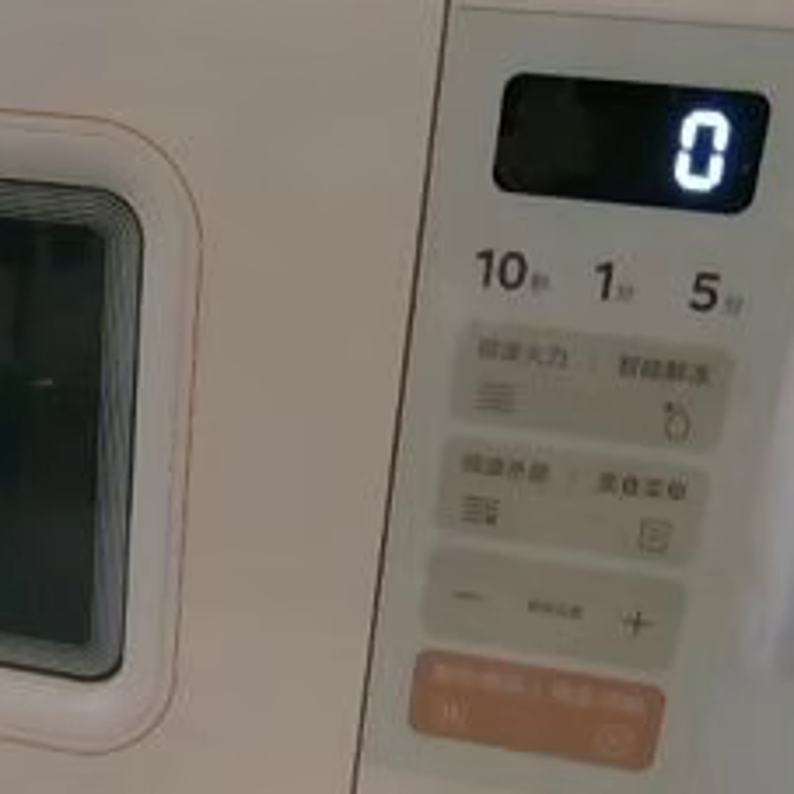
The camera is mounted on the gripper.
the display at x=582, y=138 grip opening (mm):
23
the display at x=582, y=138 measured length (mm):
52
